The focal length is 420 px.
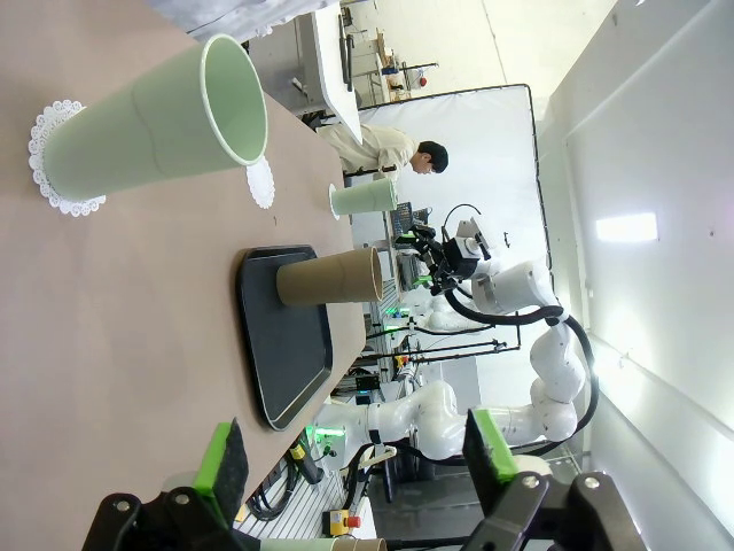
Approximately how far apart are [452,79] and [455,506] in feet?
13.588

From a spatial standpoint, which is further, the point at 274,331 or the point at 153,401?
the point at 274,331

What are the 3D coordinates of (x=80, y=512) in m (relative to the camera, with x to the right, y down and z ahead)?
(-0.201, 0.165, 0.219)

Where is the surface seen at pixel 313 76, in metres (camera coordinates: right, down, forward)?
(-0.154, -0.689, 1.262)

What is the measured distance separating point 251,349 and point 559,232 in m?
4.108

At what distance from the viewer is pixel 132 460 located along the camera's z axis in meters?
0.289

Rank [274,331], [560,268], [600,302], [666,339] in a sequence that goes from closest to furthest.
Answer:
[274,331]
[666,339]
[600,302]
[560,268]

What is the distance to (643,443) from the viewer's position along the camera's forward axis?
8.427 feet

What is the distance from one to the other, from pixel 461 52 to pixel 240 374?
417.4cm

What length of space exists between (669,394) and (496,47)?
11.497ft

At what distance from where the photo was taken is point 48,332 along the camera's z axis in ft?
0.757

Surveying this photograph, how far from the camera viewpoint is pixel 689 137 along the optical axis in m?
1.820

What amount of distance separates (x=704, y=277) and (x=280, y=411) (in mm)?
2545

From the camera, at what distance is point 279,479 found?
841mm

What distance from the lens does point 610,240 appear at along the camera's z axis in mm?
3084

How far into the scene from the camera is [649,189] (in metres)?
2.399

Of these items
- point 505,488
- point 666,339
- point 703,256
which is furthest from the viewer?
point 666,339

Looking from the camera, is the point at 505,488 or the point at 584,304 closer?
the point at 505,488

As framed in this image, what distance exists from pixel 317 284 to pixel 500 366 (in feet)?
10.207

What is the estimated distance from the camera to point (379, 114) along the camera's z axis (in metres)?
3.444

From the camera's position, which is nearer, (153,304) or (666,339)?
(153,304)

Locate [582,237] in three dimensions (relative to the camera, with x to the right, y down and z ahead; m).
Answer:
(2.176, -0.457, 3.672)

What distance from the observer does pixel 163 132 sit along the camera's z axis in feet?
0.682
